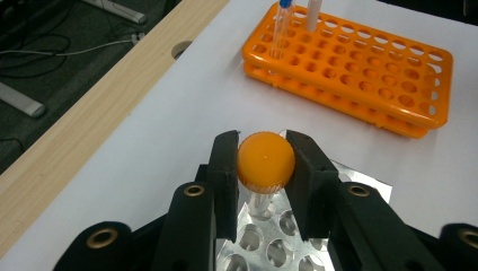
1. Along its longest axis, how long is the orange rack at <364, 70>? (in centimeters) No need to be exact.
24 cm
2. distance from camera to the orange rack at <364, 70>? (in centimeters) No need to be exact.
29 cm
